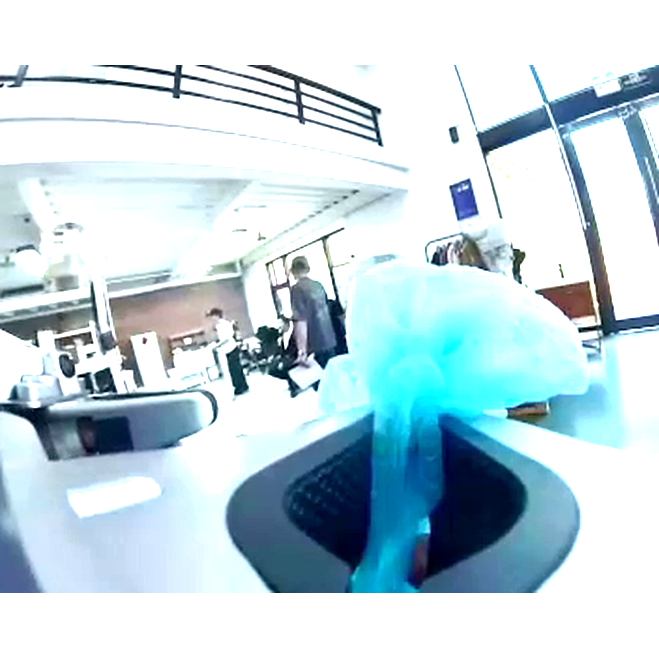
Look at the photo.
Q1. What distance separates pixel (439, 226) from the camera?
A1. I'd say 303 cm.

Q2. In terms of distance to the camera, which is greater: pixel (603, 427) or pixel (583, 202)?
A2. Pixel (583, 202) lies farther out.

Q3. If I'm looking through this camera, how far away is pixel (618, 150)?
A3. Maybe 141 cm.

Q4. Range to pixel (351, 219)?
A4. 413 cm.

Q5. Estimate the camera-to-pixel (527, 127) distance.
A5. 200 cm from the camera.

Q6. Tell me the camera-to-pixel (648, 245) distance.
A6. Pixel (648, 245) sits about 152 cm away.

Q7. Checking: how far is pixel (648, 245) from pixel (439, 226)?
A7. It's about 237 cm.

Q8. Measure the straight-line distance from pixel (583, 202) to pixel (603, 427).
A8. Roughly 223 cm in a straight line.

